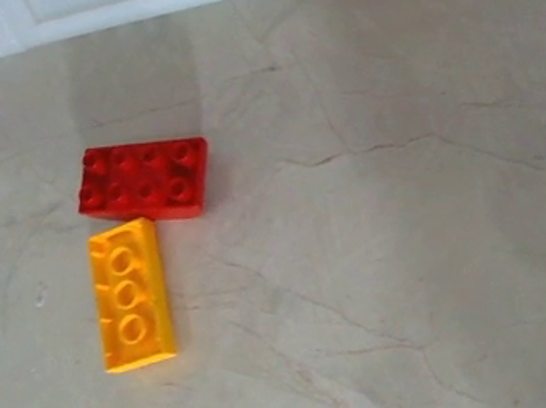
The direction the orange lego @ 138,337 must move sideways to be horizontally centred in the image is right.
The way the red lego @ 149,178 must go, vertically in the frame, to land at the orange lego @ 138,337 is down.
